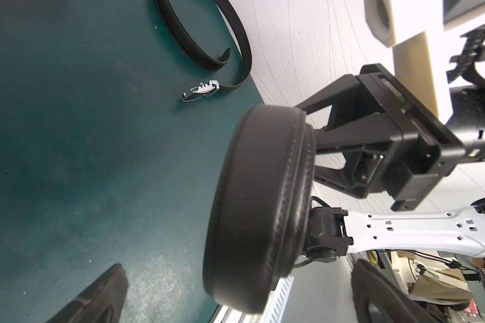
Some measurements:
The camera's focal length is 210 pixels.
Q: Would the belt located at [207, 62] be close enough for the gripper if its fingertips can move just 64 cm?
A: yes
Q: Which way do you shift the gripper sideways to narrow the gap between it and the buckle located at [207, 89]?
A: left
